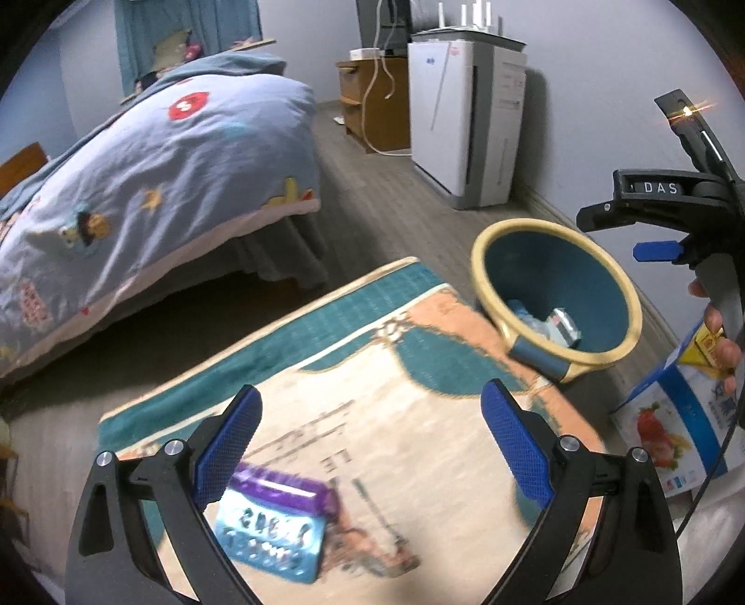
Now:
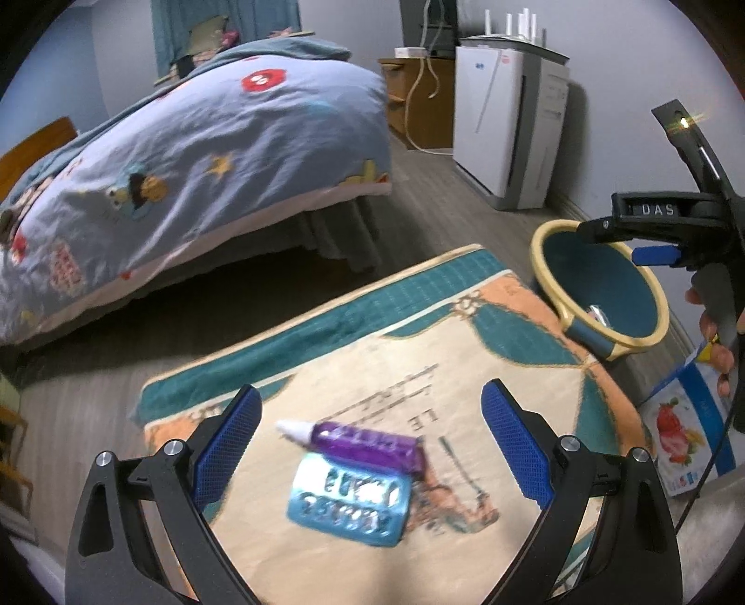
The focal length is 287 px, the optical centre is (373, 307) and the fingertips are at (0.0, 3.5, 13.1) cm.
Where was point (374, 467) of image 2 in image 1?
[288, 507]
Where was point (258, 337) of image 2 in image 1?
[187, 374]
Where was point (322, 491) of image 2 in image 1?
[240, 527]
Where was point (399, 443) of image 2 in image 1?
[312, 484]
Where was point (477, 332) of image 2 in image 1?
[401, 361]
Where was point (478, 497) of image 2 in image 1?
[397, 542]
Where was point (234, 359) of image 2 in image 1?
[164, 398]
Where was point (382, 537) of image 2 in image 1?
[297, 575]
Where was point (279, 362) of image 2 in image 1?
[203, 400]
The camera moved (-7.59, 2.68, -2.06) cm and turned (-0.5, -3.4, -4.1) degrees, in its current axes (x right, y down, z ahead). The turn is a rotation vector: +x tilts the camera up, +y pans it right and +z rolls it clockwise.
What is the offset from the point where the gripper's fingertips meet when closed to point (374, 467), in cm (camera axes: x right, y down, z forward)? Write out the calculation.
Match in image 1: (288, 507)
Lens distortion: too large to triangulate
Estimated depth ≈ 22.0 cm
Right of the camera ≈ 0.1 cm
Down from the camera ≈ 13.8 cm
Offset = (right, down, depth) - fingertips = (0.1, 13.8, 22.0) - (0.0, 3.5, 13.1) = (0.1, 10.3, 8.9) cm
Between the fingers? no
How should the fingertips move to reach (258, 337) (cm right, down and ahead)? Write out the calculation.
Match in image 1: (187, 374)
Lens distortion: too large to triangulate
Estimated depth ≈ 31.2 cm
Right of the camera ≈ -13.3 cm
Down from the camera ≈ 3.5 cm
Offset = (right, down, depth) - fingertips = (-13.3, 3.5, 31.2) - (0.0, 3.5, 13.1) = (-13.3, 0.0, 18.1) cm
Between the fingers? no
